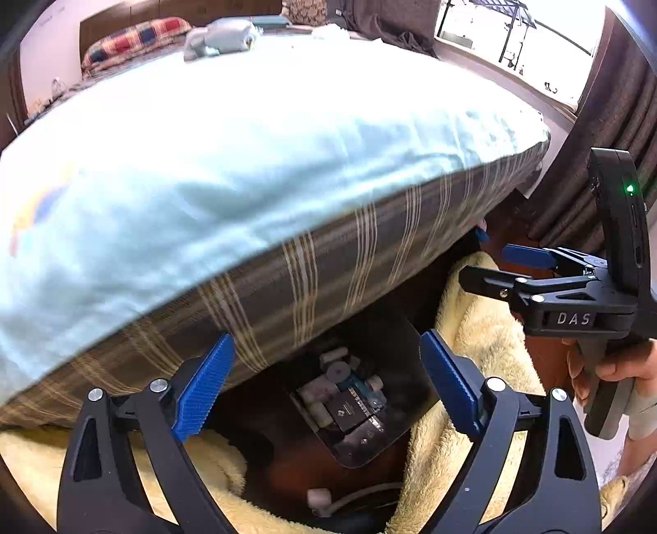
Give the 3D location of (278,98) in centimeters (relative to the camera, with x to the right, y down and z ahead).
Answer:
(-2.6, -8.4, 10.6)

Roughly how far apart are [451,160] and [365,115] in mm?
77

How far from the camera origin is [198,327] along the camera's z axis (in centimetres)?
9.9

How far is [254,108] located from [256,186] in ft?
0.143

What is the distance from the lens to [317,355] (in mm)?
478

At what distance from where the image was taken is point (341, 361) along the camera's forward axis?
0.476 metres

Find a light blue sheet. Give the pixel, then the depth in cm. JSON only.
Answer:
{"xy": [254, 135], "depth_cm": 9.4}

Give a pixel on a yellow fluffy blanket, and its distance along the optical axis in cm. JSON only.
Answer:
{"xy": [472, 329], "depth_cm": 40.0}

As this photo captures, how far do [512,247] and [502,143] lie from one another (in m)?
0.117

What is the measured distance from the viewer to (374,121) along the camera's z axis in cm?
11.9

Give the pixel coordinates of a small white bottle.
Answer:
[319,499]

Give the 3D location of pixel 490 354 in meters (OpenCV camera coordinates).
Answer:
(0.254, 0.141, 0.320)

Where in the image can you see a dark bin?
(394, 353)

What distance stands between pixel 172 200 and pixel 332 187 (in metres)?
0.068

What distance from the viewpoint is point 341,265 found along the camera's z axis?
135 millimetres

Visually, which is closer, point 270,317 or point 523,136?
point 270,317

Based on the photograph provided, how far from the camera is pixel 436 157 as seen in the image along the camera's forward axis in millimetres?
146

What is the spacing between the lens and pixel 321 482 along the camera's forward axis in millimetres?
338

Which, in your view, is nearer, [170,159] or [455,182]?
[170,159]

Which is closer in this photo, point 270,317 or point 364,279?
point 270,317

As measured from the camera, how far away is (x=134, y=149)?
76 millimetres
